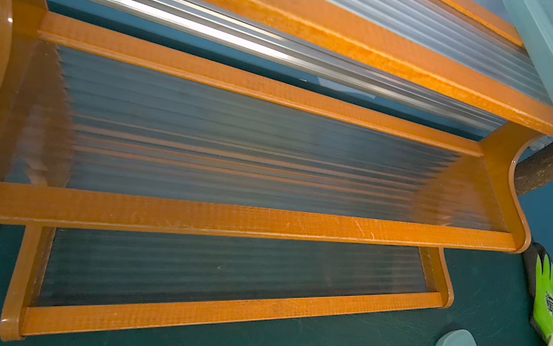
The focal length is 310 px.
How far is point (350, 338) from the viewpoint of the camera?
37.5 cm

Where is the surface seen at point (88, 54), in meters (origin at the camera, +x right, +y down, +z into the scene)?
(-0.125, -0.076, 0.247)

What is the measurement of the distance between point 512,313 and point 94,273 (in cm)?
61.4

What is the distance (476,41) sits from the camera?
200 millimetres

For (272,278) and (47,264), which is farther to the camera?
(272,278)

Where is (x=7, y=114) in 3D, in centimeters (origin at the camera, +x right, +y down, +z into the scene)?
(-14.7, -3.1, 21.0)

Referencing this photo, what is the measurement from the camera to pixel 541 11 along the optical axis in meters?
0.22

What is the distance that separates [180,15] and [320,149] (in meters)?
0.24

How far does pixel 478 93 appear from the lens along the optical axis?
16.6cm

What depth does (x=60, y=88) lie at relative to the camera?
9.10 inches

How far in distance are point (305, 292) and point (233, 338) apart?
0.09 metres

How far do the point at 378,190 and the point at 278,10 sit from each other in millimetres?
203

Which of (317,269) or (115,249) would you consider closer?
(115,249)

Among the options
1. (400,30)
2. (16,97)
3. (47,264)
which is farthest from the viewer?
(47,264)

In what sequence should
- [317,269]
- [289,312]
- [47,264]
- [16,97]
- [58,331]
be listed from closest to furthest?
[16,97], [58,331], [47,264], [289,312], [317,269]

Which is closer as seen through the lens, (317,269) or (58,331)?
(58,331)

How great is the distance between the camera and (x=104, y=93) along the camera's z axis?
23.9 cm

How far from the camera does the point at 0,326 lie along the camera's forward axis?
0.962 feet

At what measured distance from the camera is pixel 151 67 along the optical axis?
259 millimetres

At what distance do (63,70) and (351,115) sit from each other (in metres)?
0.23

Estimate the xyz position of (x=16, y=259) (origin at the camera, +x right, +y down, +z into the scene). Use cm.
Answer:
(-21.9, 7.0, 31.6)

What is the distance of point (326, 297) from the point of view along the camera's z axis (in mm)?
364

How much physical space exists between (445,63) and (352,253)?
11.49 inches
